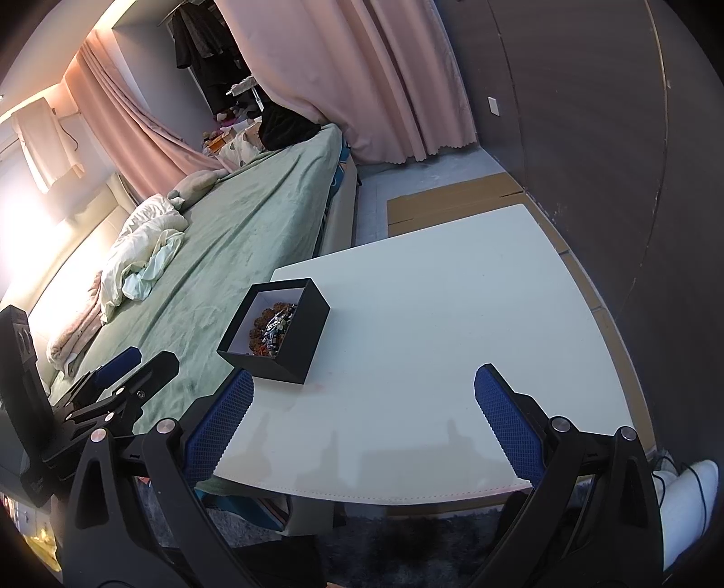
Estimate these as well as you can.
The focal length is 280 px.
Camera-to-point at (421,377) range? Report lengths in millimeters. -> 264
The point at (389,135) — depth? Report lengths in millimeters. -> 1521
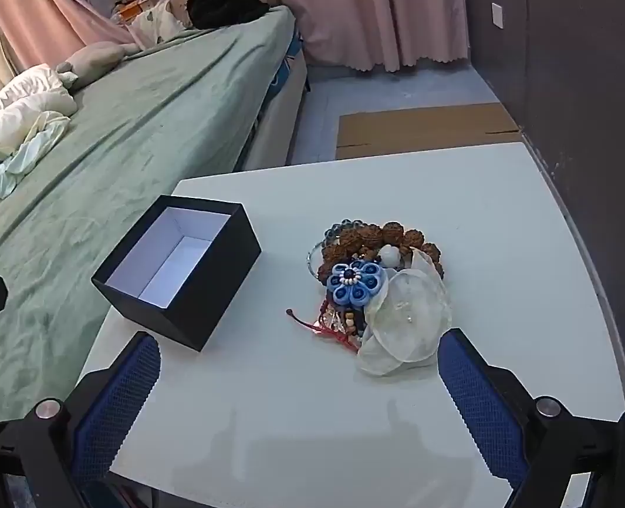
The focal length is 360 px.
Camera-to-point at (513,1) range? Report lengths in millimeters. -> 824
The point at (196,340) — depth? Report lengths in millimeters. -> 275
